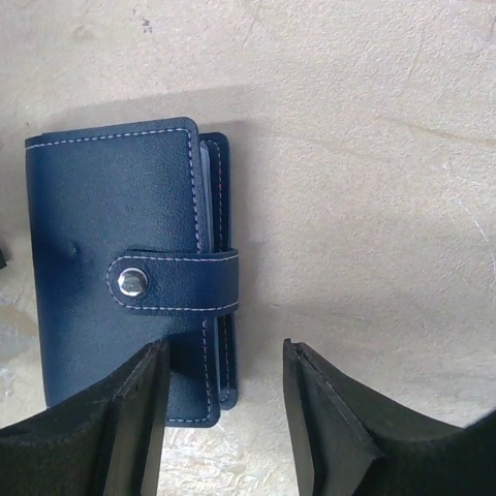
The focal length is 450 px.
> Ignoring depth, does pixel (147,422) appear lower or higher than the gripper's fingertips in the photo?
Lower
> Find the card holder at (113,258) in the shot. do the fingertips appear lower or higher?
Lower
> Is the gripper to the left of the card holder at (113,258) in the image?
No
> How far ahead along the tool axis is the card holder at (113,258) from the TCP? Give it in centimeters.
About 2.9 centimeters
